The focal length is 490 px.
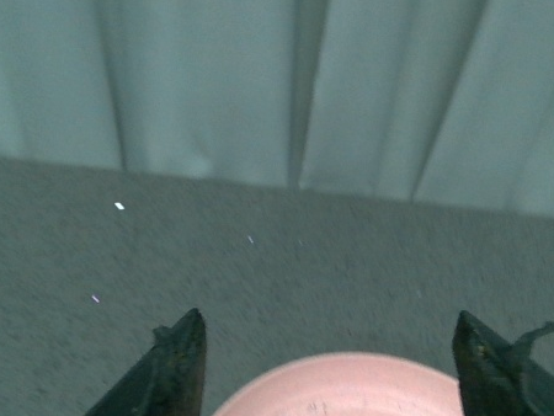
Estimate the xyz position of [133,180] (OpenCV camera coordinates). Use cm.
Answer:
(-15.8, -3.0, 54.3)

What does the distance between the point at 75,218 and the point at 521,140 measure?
0.443 metres

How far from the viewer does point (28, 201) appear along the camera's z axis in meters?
0.499

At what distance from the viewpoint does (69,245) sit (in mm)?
448

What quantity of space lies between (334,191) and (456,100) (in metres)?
0.156

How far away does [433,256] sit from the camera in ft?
1.526

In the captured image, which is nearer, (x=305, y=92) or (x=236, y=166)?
(x=305, y=92)

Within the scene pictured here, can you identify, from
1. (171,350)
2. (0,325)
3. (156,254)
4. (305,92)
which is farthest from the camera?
(305,92)

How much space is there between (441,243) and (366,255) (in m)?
0.083

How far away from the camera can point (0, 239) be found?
0.450 metres

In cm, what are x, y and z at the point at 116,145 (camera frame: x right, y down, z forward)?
(-17.6, -6.7, 54.2)

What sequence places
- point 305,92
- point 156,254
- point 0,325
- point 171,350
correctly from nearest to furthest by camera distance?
point 171,350 → point 0,325 → point 156,254 → point 305,92

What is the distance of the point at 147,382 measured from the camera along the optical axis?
0.243 feet

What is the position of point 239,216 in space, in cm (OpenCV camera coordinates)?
(-3.8, 0.9, 50.0)

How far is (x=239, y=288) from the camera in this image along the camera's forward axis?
16.33 inches

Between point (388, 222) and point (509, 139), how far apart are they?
14.0 cm

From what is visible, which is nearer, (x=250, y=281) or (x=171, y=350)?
(x=171, y=350)

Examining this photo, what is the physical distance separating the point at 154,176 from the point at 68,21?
0.567 ft

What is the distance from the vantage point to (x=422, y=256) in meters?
0.464

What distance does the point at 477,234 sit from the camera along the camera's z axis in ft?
1.639

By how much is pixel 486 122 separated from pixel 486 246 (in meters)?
0.121

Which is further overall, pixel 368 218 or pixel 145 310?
pixel 368 218

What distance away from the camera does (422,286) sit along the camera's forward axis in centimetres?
43.0
